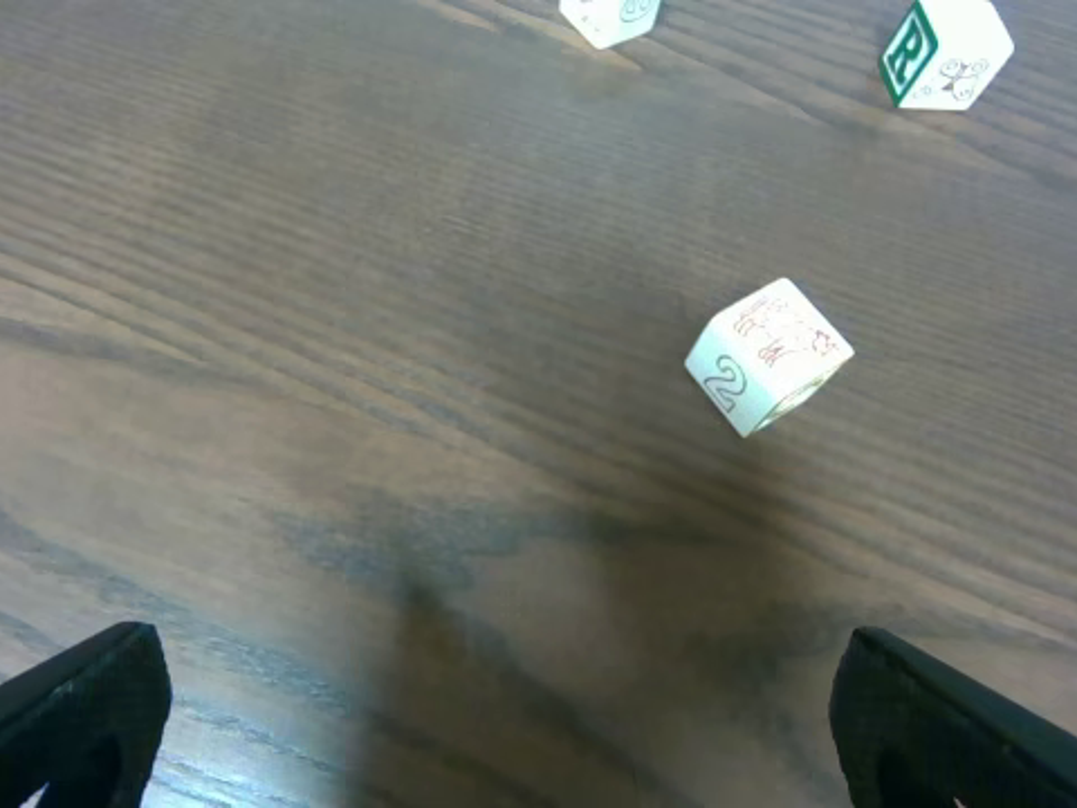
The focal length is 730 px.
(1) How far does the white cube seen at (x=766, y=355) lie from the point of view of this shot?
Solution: It's 20.6 cm away.
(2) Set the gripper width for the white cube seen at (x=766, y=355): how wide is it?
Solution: Around 3.9 cm across.
